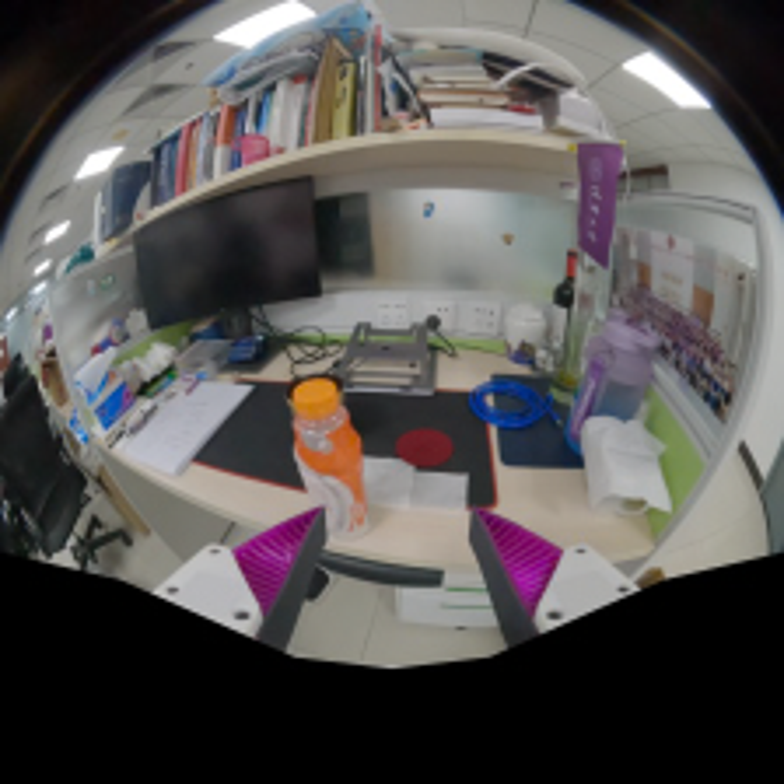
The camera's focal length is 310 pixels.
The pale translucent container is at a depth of 30.3 centimetres.
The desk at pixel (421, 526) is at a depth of 36.1 centimetres.
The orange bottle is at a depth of 27.0 centimetres.
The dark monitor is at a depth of 62.3 centimetres.
